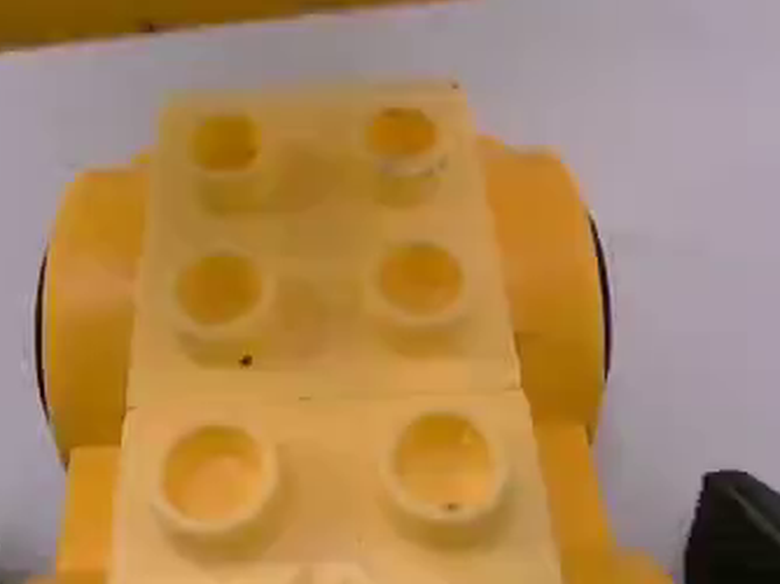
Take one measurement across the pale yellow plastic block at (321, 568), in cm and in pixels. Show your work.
Actual size ≈ 3.1 cm
Opposite edges: (113, 571), (556, 565)
Apparent size = sqrt((556 - 113)^2 + (571 - 565)^2) = 443 px
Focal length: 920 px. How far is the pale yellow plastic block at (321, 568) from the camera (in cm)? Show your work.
Distance = focal length * actual size / apparent size = 920 * 3.1 / 443 = 6.4 cm
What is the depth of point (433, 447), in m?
0.071
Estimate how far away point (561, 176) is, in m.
0.100
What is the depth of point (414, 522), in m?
0.065
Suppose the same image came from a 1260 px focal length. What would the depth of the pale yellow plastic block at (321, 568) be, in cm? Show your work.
Distance = focal length * actual size / apparent size = 1260 * 3.1 / 443 = 8.8 cm
